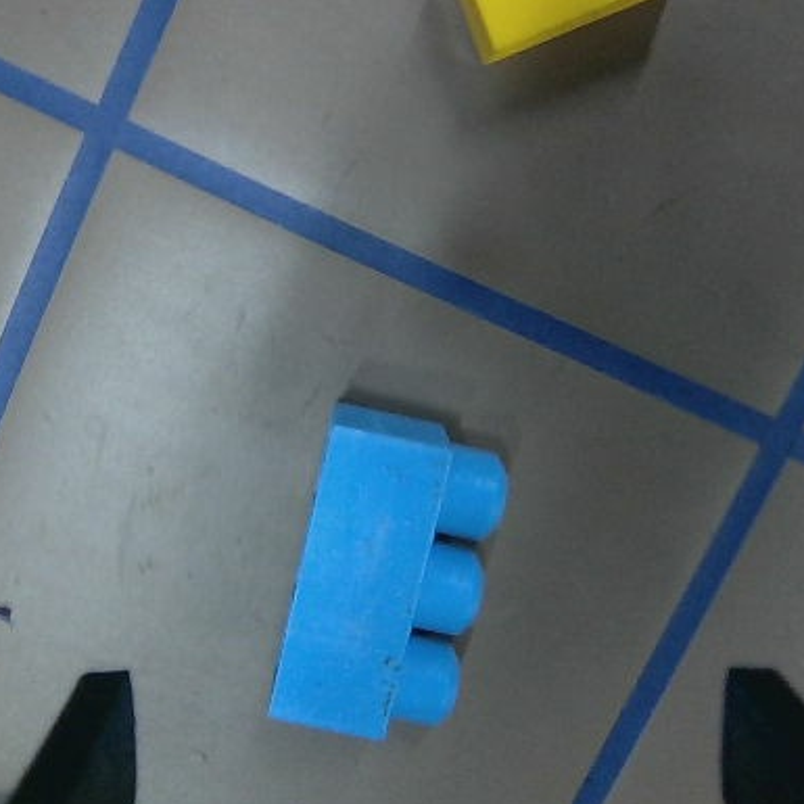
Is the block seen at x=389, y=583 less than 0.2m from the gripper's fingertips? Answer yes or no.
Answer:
Yes
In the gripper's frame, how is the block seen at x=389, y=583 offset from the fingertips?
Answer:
Left by 0.005m / down by 0.033m / forward by 0.131m
